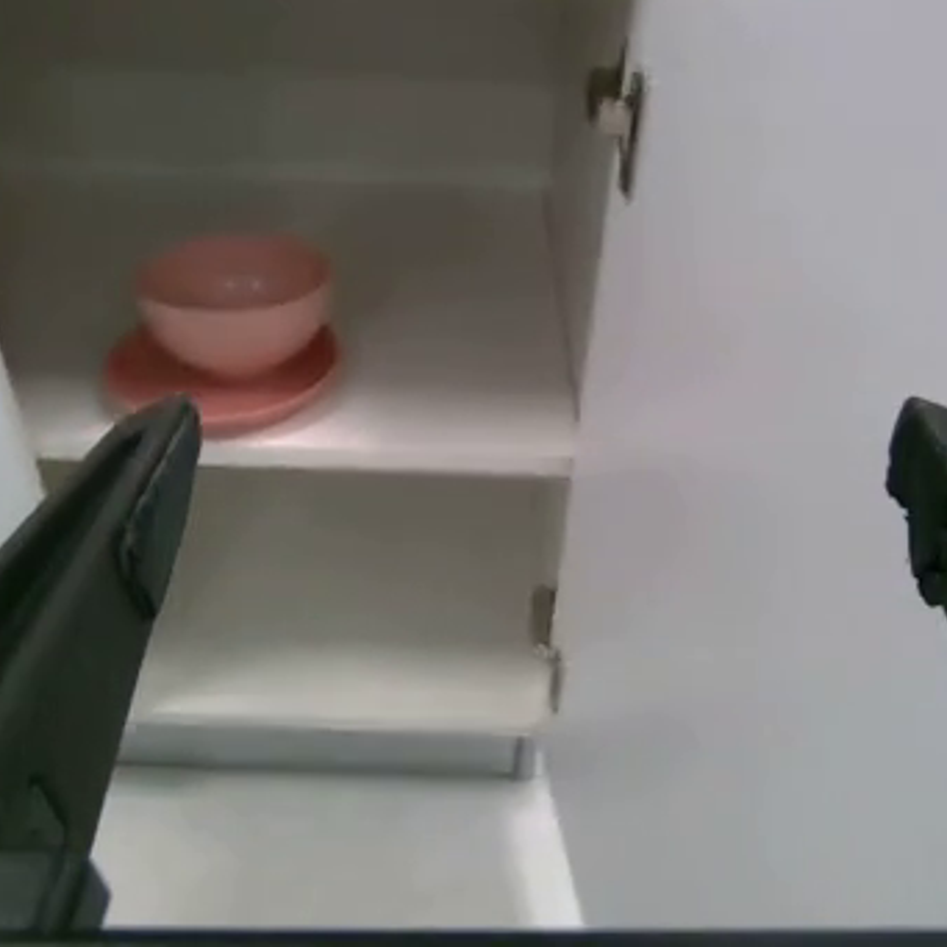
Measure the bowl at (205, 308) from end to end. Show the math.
Real size ≈ 12.4 cm
Opposite edges: (140, 308), (326, 308)
Size in the image = 326 − 140 = 186 px
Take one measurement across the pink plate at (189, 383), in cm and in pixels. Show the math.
Real size ≈ 15.9 cm
Opposite edges: (106, 383), (331, 383)
Size in the image = 331 − 106 = 225 px
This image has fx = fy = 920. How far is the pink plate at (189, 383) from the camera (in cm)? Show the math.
Distance from the camera = focal length × real size / size in the image = 920 × 15.9 / 225 = 65.0 cm
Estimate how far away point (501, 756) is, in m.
0.857
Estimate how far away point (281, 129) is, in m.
0.970
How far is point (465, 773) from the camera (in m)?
0.866
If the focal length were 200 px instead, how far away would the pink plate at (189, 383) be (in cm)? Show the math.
Distance from the camera = focal length × real size / size in the image = 200 × 15.9 / 225 = 14.1 cm
